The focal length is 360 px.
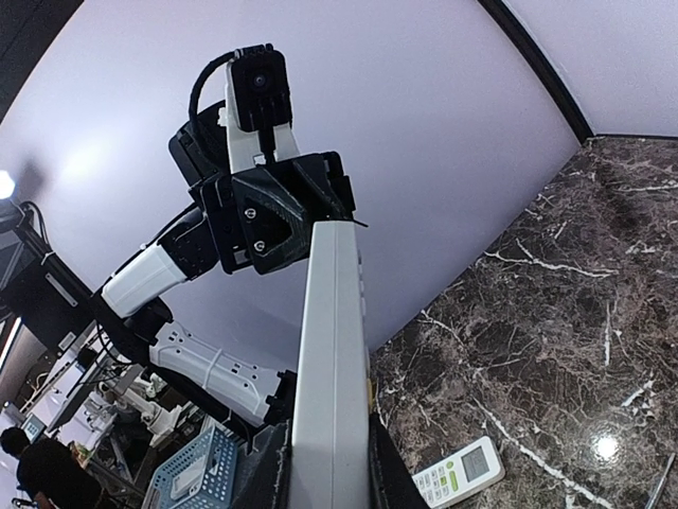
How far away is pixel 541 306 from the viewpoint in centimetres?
43.0

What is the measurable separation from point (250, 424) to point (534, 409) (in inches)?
24.95

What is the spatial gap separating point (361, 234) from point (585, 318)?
0.410m

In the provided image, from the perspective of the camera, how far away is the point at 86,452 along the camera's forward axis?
96.40 inches

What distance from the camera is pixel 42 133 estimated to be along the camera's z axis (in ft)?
1.835

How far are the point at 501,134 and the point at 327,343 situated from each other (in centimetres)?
67.9

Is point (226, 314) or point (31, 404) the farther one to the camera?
point (31, 404)

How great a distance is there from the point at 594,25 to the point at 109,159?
89.5cm

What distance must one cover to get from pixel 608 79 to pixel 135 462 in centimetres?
404.5

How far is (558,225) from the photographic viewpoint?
1.684 ft

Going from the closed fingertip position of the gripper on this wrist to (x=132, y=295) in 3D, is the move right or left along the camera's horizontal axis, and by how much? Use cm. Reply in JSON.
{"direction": "left", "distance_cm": 25.1}

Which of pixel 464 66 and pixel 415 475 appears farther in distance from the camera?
pixel 464 66

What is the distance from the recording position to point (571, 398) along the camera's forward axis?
302 millimetres

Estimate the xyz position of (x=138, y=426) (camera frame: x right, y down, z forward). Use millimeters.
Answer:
(-1811, 1627, 2864)

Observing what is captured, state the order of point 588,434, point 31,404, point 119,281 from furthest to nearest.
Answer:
point 31,404 > point 119,281 > point 588,434

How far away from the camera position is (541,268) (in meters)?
0.482

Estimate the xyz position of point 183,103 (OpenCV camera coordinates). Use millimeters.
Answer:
(-261, -273, 579)

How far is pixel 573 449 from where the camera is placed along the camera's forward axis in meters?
0.259

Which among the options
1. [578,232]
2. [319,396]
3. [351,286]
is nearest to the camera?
[319,396]

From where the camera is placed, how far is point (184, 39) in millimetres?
547

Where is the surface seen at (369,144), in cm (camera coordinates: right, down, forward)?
(7.2, -19.6, 62.2)

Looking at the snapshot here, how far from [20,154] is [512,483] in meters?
0.996

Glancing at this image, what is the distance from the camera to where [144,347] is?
466 millimetres

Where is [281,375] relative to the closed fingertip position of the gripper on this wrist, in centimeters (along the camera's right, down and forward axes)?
(-6.9, 12.2, 41.0)

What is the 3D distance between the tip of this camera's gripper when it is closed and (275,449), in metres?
0.022

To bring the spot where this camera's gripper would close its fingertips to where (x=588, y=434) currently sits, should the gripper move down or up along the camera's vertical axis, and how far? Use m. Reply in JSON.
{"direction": "down", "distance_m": 0.120}

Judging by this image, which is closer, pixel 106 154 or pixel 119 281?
pixel 119 281
